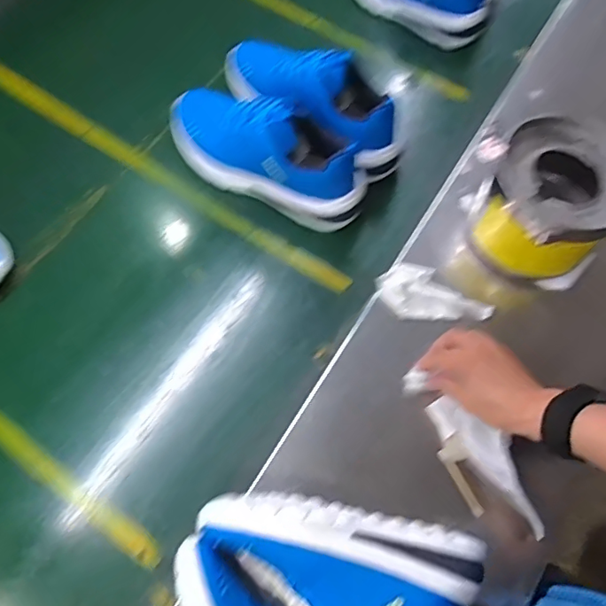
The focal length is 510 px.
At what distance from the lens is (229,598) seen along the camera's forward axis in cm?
40.2

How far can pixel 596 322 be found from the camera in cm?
61.4

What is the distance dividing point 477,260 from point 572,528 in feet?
2.67

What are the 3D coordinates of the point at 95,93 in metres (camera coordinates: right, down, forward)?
(-0.343, -0.346, 0.849)

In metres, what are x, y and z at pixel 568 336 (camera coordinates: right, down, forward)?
(0.327, 0.041, 0.634)

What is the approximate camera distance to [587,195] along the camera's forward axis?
57.1 centimetres

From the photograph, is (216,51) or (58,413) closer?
(58,413)

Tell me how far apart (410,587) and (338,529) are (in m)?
0.07

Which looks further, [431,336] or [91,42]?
[91,42]

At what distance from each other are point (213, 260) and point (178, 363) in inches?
5.46

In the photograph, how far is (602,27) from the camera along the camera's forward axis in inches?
51.12

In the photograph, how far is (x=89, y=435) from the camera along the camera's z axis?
535 millimetres

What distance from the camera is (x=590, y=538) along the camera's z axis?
1.08 m

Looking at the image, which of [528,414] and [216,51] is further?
[216,51]

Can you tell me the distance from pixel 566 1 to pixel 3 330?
884 millimetres

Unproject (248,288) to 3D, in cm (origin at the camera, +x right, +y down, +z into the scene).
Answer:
(-6.6, -1.8, 61.9)

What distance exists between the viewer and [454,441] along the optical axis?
510 millimetres

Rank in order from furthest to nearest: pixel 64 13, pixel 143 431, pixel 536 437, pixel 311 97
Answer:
pixel 64 13
pixel 311 97
pixel 143 431
pixel 536 437

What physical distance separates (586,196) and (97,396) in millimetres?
586

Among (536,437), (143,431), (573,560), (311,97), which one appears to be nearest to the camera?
(536,437)

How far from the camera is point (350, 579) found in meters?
0.40

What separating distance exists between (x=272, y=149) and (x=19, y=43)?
0.52 m

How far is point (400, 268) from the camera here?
0.57m
